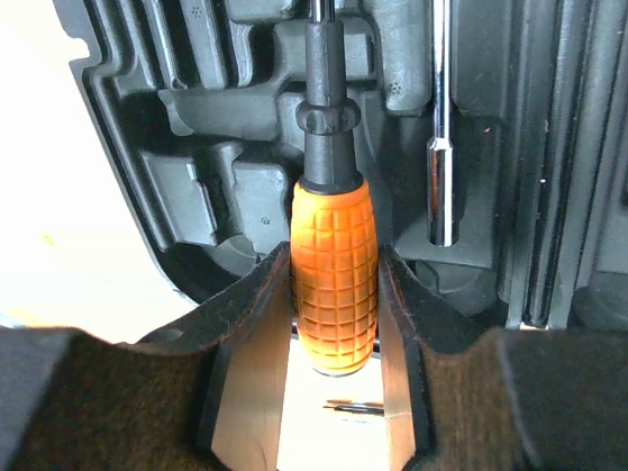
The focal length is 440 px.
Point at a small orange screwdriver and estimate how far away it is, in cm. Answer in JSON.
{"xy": [333, 234], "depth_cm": 11.6}
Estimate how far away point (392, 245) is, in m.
0.15
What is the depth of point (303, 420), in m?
0.26
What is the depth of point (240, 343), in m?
0.07
